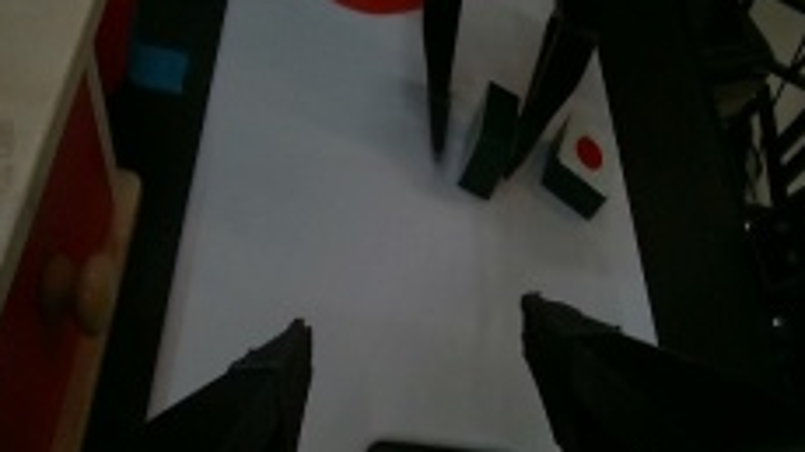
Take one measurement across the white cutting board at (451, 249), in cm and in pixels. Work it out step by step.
Actual size ≈ 28.0 cm
Opposite edges: (190, 198), (643, 288)
Size in pixels = sqrt((643 - 190)^2 + (288 - 198)^2) = 462 px
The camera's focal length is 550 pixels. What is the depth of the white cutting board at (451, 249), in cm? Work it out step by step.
Depth = focal length * actual size / size in pixels = 550 * 28.0 / 462 = 33.3 cm
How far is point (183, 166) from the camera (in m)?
0.302
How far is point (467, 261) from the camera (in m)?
0.326
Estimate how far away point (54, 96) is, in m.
0.169
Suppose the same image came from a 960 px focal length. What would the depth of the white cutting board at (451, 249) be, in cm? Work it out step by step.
Depth = focal length * actual size / size in pixels = 960 * 28.0 / 462 = 58.2 cm
